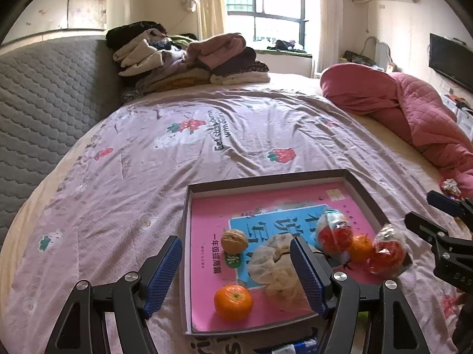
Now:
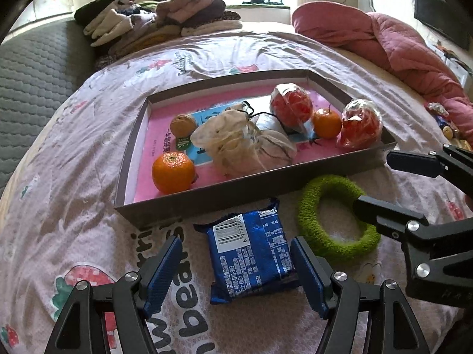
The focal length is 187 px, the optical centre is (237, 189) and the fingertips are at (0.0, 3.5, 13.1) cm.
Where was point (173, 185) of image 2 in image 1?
[236, 318]
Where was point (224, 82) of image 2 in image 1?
[268, 180]
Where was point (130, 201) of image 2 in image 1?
[190, 321]
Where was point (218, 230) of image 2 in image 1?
out of view
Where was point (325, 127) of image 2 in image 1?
[359, 255]
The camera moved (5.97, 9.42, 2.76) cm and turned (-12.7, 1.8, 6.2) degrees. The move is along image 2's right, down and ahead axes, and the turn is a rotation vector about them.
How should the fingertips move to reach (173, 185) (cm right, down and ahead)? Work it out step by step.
Match in image 1: (236, 318)
Lens distortion: too large to triangulate
Depth ≈ 15.3 cm
Right of the camera ≈ -5.5 cm
Down from the camera ≈ -0.4 cm
From the fingertips = (right, down, depth) - fingertips = (-5.5, -0.4, 15.3) - (0.0, 3.5, 13.1) = (-5.5, -3.9, 2.2) cm
Is that point where the fingertips would close? no
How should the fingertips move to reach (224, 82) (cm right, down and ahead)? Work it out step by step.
Match in image 1: (268, 180)
Lens distortion: too large to triangulate
Depth ≈ 27.9 cm
Right of the camera ≈ -2.2 cm
Down from the camera ≈ -18.4 cm
From the fingertips = (right, down, depth) - fingertips = (-2.2, -18.4, 27.9) - (0.0, 3.5, 13.1) = (-2.2, -21.9, 14.8) cm
Is that point where the fingertips would close? no
